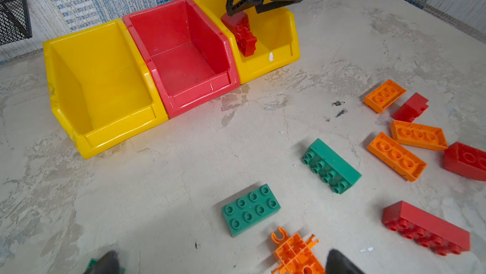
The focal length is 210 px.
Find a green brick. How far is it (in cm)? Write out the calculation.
Location: (338, 174)
Opposite edges: (320, 178), (339, 156)
Size in the image = √((339 − 320)² + (178 − 156)²) = 29 px
Real size ≈ 3.6 cm
Depth = focal length × real size ÷ size in the image = 210 × 3.6 ÷ 29 = 26.1 cm
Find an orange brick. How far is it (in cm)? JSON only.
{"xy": [388, 150], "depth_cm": 28.9}
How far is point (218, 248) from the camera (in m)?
0.242
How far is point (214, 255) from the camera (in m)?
0.238
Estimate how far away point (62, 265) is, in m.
0.237
